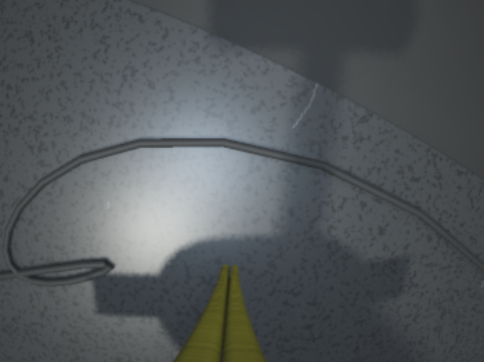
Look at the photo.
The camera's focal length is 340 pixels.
For the TCP to aim directly at the point at x=440, y=205, the required in-plane correction is 3.9 inches to the right and 0.7 inches up.
The gap from the gripper tips to the point at x=244, y=212 is around 1.1 inches.
